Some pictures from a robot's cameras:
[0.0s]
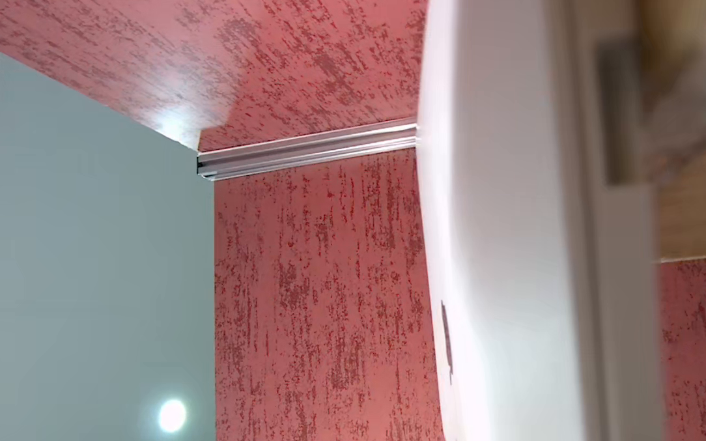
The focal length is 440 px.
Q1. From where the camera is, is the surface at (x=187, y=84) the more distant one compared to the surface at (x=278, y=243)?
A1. no

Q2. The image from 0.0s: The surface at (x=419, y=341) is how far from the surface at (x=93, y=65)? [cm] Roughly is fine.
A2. 50

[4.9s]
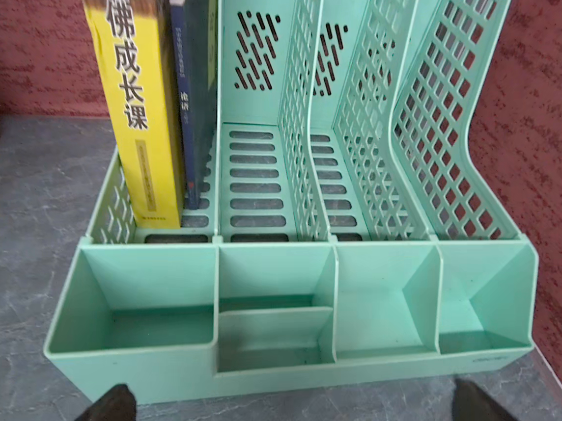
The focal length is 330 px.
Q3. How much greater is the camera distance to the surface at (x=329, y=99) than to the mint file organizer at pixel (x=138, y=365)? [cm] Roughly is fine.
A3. 26

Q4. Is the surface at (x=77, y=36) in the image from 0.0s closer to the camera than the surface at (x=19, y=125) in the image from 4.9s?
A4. no

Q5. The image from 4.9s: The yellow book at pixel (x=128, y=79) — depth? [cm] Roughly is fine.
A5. 22

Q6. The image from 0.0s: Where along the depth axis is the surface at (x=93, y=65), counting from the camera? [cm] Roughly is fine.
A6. 57

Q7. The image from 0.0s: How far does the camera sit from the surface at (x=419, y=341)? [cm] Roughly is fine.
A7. 65

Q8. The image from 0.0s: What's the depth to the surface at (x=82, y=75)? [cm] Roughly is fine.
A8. 59

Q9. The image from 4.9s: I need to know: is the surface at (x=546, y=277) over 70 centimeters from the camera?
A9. no

